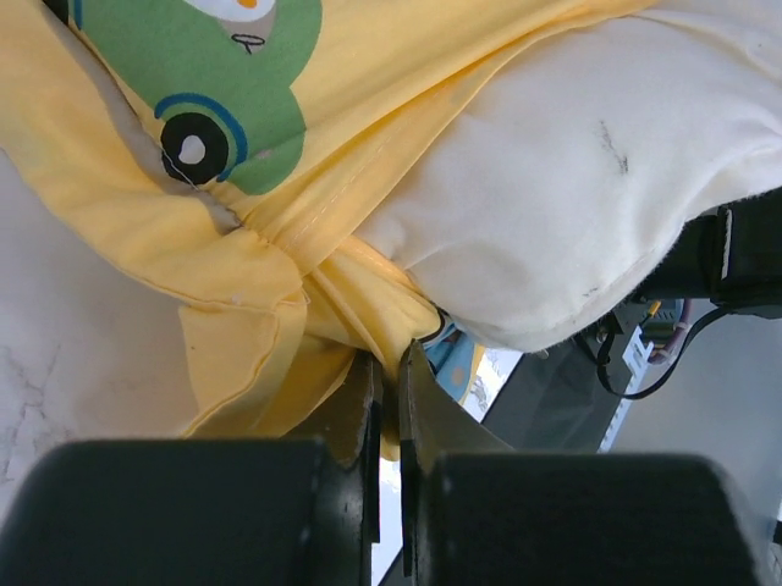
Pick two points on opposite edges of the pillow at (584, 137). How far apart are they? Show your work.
Real span ≈ 6.4 cm
Edge pixels: (523, 53), (667, 252)
Apparent span = √((667 − 523)² + (252 − 53)²) = 246 px
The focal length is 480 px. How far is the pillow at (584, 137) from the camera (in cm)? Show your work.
Distance from the camera = focal length × real span ÷ apparent span = 480 × 6.4 ÷ 246 = 12.5 cm
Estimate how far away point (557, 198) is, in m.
0.12
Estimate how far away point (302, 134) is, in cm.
11.1
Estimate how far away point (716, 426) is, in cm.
50.8
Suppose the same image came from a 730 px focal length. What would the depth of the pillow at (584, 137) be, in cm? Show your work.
Distance from the camera = focal length × real span ÷ apparent span = 730 × 6.4 ÷ 246 = 19.0 cm
